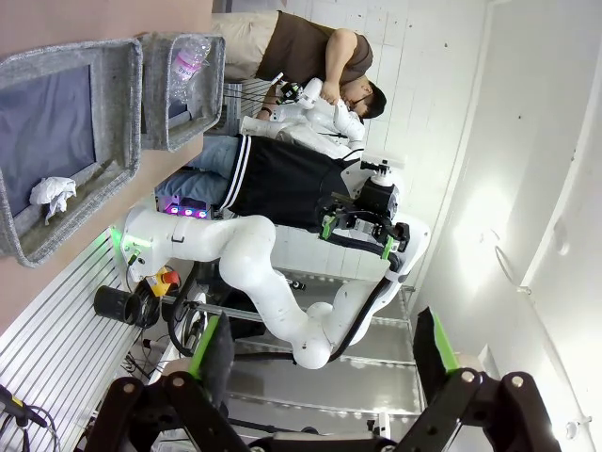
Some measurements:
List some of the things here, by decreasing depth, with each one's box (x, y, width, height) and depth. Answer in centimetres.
gray fabric bin: [141, 33, 84, 119], 79.7 cm
black cylindrical cup: [94, 285, 46, 40], 73.3 cm
clear plastic bottle: [169, 37, 42, 67], 55.9 cm
gray fabric bin: [0, 40, 142, 226], 41.9 cm
crumpled white cloth: [29, 177, 47, 48], 34.9 cm

